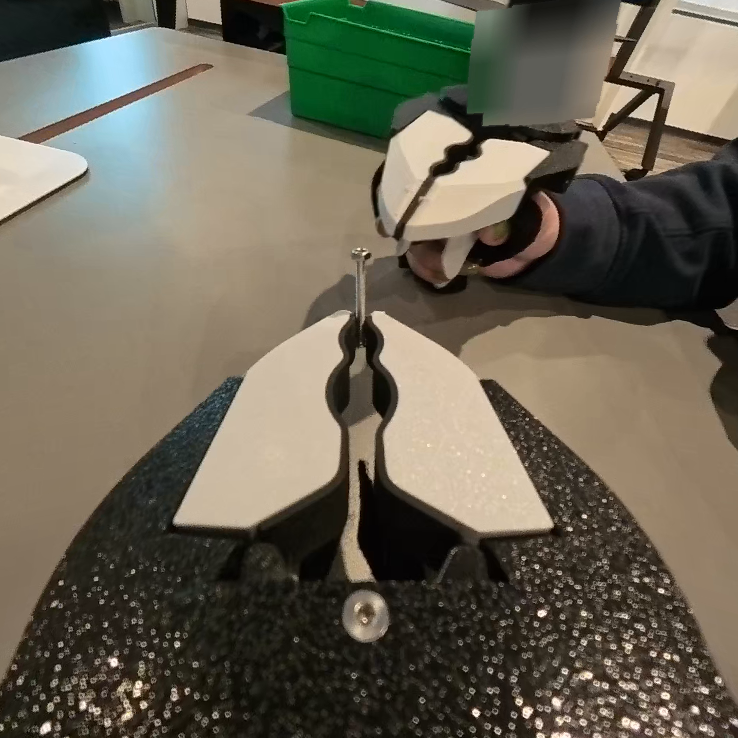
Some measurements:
**Distance of point column 255, row 91 from the lens? Use centimetres. Leave out the unit.**
49.5

**For point column 212, row 482 and point column 41, row 107, which is farther from the camera?**
point column 41, row 107

**Which is the far one, point column 7, row 97 or point column 633, row 119?**
point column 633, row 119

**What distance separates point column 280, row 211 from the camera? Use centimetres. Leave out the unit.**
31.2

**Distance of point column 700, row 593 from the lens? Use centimetres. Leave out the unit.**
17.3

**what is distance between point column 633, row 119 and point column 700, row 593
Use centimetres. Leave out the unit.**
432.3

